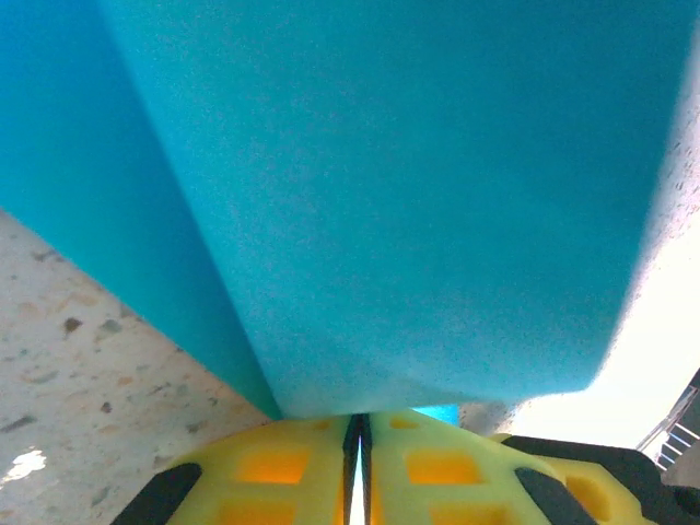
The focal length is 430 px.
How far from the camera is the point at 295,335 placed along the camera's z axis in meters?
0.070

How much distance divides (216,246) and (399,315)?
0.100ft

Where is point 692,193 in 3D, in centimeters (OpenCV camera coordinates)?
(13.4, -2.7, 16.5)

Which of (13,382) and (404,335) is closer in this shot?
(13,382)

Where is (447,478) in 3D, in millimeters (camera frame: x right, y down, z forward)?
(16, 35, 69)

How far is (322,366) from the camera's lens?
73mm

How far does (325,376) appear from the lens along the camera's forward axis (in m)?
0.074

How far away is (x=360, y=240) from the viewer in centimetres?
6.2

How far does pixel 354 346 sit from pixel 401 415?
1.9 centimetres

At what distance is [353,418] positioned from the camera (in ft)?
0.270

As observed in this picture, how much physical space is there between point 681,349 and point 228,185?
1.327 feet

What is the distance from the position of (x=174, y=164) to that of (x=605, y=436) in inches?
14.48

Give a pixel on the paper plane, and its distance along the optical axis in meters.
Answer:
(416, 197), 0.060 meters

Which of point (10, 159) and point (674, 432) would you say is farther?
point (674, 432)

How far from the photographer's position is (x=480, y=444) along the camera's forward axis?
2.70 inches

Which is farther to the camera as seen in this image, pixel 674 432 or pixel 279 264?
pixel 674 432

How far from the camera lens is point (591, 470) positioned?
0.365ft

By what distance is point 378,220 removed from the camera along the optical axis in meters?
0.061
